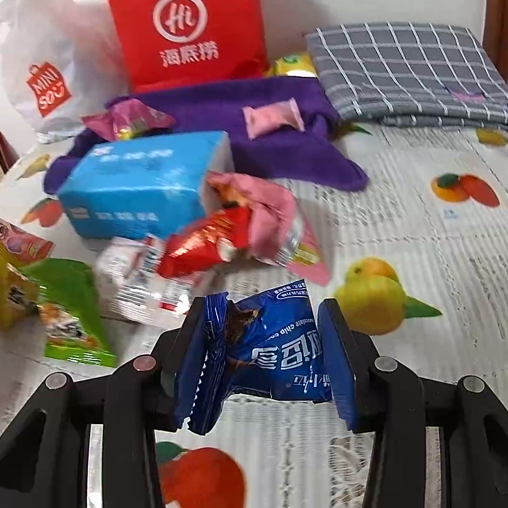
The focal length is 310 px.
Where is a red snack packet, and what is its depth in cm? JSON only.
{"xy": [211, 241], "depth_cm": 19.6}
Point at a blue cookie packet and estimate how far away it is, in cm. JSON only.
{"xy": [263, 341], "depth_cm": 10.3}
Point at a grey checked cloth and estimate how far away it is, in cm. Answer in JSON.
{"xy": [402, 74], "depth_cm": 38.8}
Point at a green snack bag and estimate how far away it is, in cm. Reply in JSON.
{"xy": [68, 294], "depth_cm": 16.8}
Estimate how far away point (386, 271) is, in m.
0.210
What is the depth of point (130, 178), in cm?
22.9
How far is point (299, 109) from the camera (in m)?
0.382
